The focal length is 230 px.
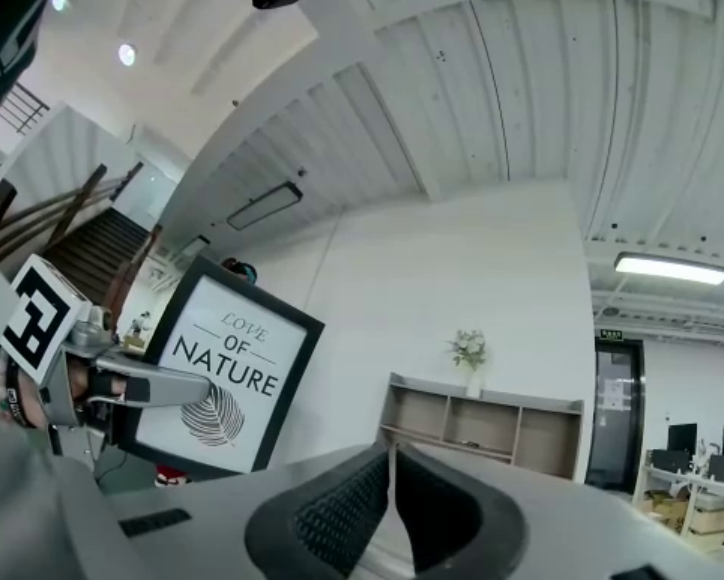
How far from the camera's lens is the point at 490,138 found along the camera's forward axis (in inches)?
55.52

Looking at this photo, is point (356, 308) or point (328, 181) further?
point (328, 181)

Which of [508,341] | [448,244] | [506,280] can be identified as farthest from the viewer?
[448,244]

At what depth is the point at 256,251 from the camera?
321.3 centimetres

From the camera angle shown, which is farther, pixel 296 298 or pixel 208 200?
pixel 208 200

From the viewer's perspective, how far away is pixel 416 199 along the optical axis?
198.6 centimetres

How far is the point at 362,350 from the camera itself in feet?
4.754

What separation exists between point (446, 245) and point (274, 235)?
245.9 centimetres

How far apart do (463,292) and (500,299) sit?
229 mm

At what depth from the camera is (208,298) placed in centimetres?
20.6

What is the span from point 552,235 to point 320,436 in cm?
199.6

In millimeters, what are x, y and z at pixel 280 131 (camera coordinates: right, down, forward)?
(-727, -1389, 1816)

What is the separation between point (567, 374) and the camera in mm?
768

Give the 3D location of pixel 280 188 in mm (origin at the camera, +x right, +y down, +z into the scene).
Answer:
(-707, -880, 1908)

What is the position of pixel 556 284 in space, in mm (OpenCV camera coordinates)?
(1073, -70, 1010)

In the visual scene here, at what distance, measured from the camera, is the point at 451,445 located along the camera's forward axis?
807 mm

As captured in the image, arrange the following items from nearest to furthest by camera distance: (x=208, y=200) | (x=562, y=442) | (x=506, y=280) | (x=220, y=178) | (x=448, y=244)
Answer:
(x=562, y=442) → (x=506, y=280) → (x=448, y=244) → (x=220, y=178) → (x=208, y=200)

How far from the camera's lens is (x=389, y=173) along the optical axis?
198.6cm

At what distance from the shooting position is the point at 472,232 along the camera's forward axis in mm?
1490

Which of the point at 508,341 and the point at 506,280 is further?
the point at 506,280

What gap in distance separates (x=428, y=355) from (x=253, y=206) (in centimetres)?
213.4

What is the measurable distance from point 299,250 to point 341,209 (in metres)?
0.637

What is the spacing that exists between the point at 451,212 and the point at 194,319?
6.019 ft
